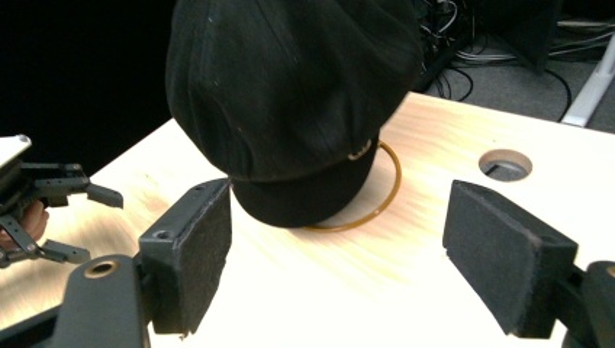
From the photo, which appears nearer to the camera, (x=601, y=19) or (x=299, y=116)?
(x=299, y=116)

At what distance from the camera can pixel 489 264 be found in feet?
0.259

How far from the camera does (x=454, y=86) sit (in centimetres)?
148.2

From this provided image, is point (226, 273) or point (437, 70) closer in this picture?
point (226, 273)

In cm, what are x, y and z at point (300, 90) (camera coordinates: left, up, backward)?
(0.4, 5.3, -20.2)

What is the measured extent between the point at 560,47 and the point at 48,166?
1.887 meters

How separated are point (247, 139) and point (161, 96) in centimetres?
112.4

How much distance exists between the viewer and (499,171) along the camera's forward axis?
1.099 ft

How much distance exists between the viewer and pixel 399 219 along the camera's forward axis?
0.327 meters

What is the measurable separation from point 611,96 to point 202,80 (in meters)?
1.564

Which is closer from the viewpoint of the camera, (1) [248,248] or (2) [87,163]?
(1) [248,248]

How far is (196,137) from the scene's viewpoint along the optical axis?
9.79 inches

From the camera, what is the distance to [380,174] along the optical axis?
14.71 inches

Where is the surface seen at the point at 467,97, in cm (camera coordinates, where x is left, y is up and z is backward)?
(-72.1, 34.0, -140.7)

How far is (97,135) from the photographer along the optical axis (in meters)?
1.087

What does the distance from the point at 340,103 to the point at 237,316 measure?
22.5 cm

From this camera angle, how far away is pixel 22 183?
341 millimetres

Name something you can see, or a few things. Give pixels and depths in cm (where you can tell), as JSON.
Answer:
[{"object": "cap", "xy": [290, 93], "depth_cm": 20.1}, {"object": "thin yellow ring", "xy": [389, 196]}]
